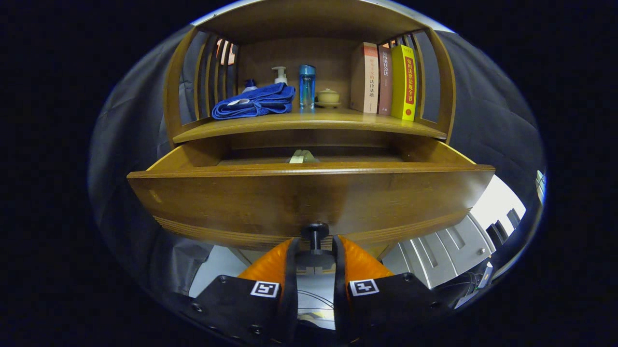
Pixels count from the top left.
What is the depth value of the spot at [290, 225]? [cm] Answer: 14.2
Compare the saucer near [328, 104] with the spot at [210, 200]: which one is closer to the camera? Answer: spot at [210, 200]
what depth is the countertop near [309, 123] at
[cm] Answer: 21.8
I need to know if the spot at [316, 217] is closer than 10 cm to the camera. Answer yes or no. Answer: no
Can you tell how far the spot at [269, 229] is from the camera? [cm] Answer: 14.5
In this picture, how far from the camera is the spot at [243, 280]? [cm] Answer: 6.3
